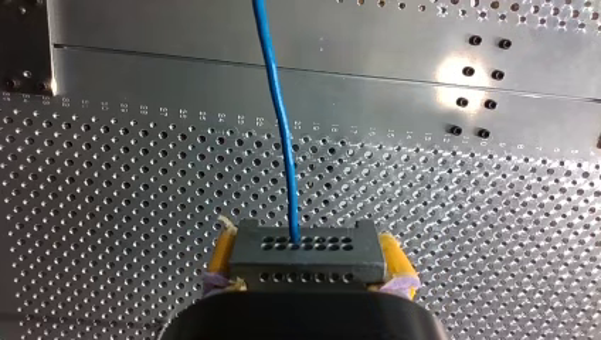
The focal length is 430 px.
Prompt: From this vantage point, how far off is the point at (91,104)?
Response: 44.0 cm

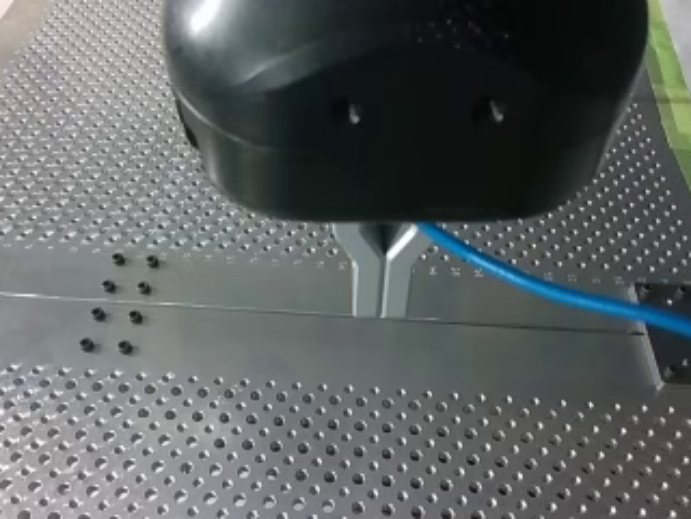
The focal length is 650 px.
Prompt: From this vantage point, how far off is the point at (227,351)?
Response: 51.4 cm

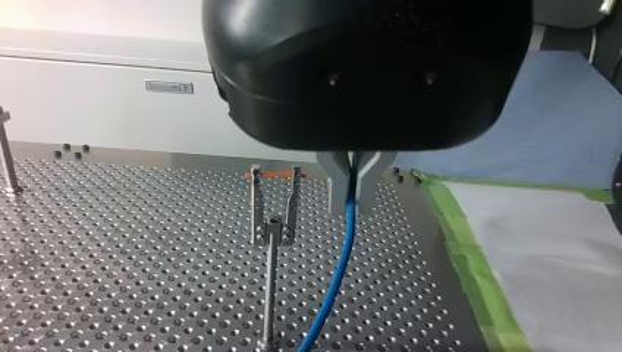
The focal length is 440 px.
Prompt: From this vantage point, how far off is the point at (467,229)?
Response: 59.2 cm

